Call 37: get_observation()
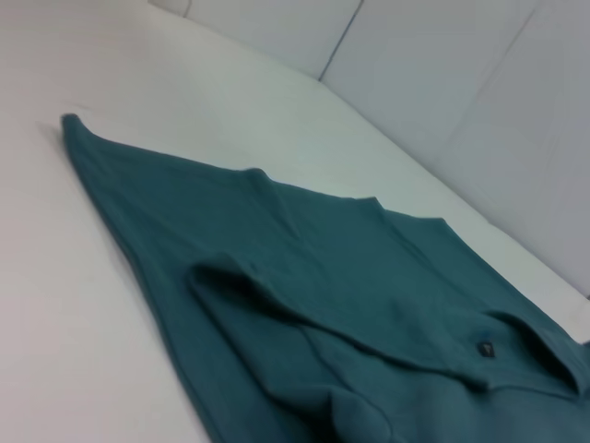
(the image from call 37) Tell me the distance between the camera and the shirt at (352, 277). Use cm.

46.2

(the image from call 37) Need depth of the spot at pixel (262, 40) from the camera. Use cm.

123.3

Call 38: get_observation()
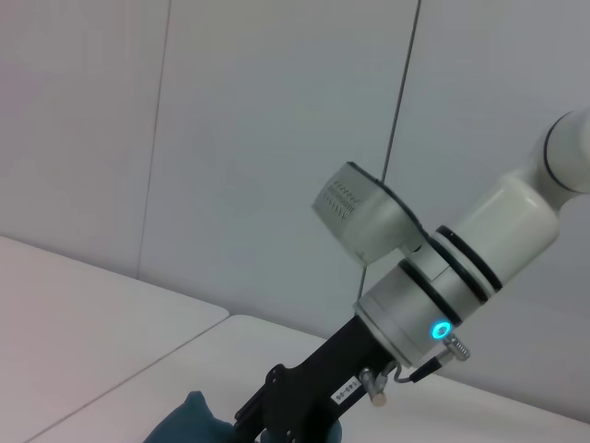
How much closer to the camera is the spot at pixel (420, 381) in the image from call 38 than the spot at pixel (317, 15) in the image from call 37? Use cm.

49.7

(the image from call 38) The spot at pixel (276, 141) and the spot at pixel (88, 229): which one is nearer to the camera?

spot at pixel (276, 141)

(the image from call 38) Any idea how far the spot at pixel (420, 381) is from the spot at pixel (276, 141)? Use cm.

41.0

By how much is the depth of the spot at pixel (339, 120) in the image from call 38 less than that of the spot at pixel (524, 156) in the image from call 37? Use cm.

17.5

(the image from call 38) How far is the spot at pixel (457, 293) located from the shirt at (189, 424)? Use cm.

24.8

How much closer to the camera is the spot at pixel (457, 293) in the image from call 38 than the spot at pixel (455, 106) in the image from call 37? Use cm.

70.2

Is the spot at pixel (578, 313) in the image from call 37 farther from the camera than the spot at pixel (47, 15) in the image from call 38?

no

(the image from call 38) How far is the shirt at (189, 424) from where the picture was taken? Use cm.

47.9

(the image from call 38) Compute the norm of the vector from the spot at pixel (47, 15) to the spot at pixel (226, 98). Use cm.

35.7

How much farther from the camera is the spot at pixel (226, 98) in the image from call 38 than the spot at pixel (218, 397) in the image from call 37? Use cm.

62.1

